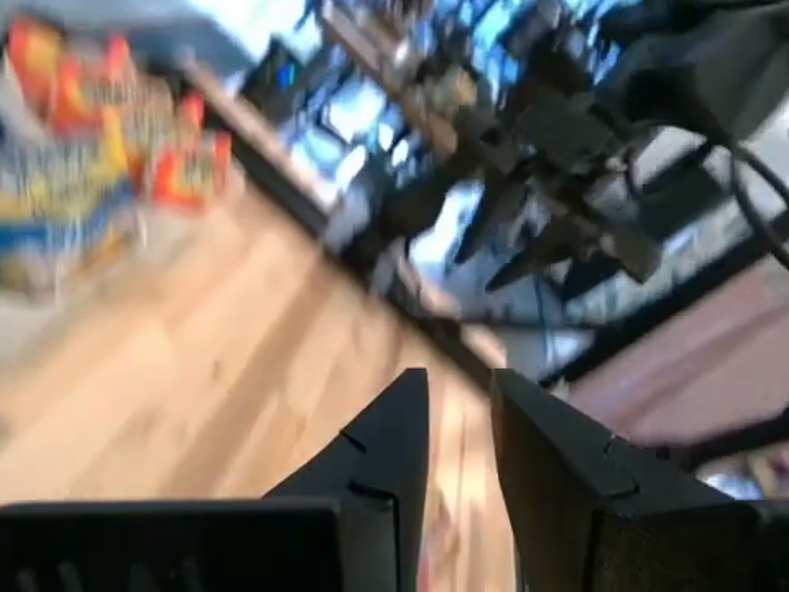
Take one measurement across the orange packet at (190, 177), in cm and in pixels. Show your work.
Actual size ≈ 6.1 cm
Opposite edges: (190, 145), (190, 211)
Apparent size = 211 - 145 = 66 px
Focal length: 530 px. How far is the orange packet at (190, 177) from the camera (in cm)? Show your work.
Depth = focal length * actual size / apparent size = 530 * 6.1 / 66 = 49.0 cm
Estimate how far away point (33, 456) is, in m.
0.34
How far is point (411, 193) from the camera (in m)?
0.74
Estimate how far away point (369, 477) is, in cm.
6.3
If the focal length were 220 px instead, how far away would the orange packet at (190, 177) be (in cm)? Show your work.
Depth = focal length * actual size / apparent size = 220 * 6.1 / 66 = 20.3 cm
